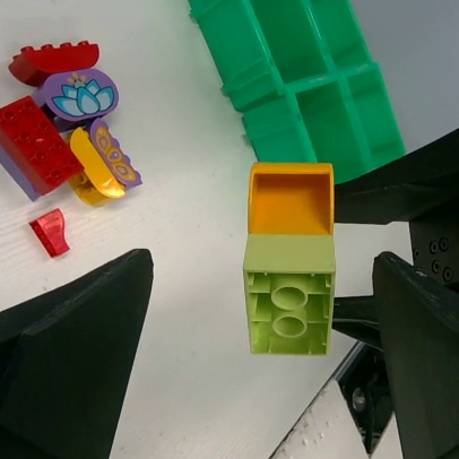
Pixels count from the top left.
Q1. How far should the jaws open to grab the light green lego brick at (288,269)?
A1. Around 30 mm.

